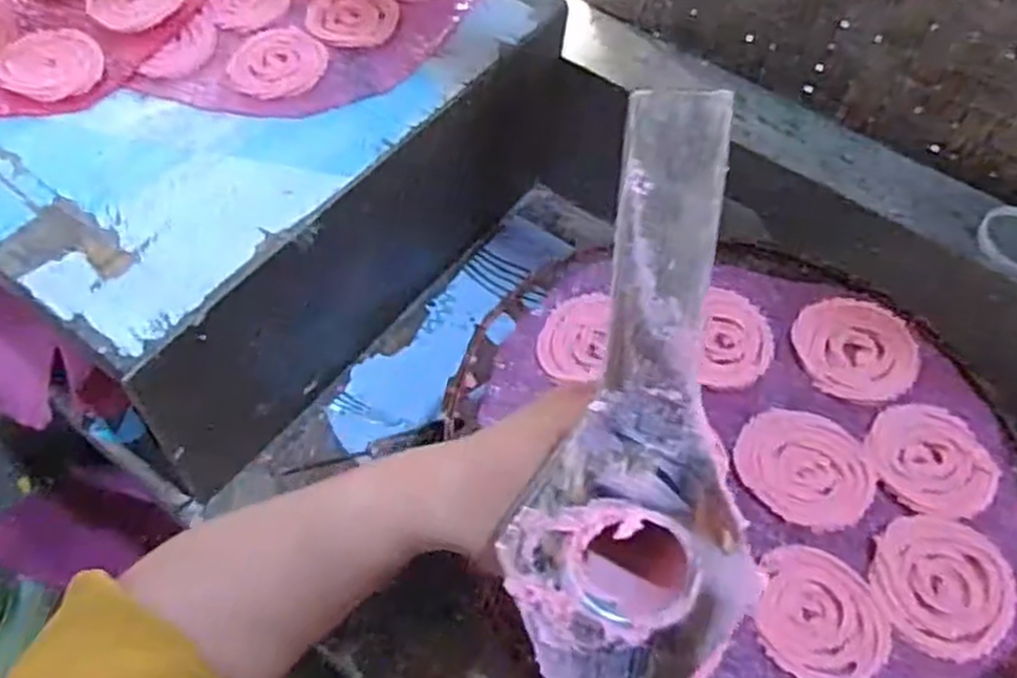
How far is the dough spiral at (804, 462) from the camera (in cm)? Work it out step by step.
Edges: (735, 469), (873, 469)
True size ≈ 9.1 cm
Apparent size = 873 - 735 = 138 px
Focal length ≈ 770 px
Depth = focal length · true size / apparent size = 770 · 9.1 / 138 = 50.8 cm
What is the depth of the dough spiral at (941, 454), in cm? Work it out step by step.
Edges: (873, 465), (999, 466)
True size ≈ 8.3 cm
Apparent size = √((999 - 873)² + (466 - 465)²) = 126 px
Depth = focal length · true size / apparent size = 770 · 8.3 / 126 = 50.7 cm
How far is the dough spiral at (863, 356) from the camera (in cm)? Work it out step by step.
Edges: (792, 344), (918, 344)
True size ≈ 9.2 cm
Apparent size = 918 - 792 = 126 px
Depth = focal length · true size / apparent size = 770 · 9.2 / 126 = 56.2 cm
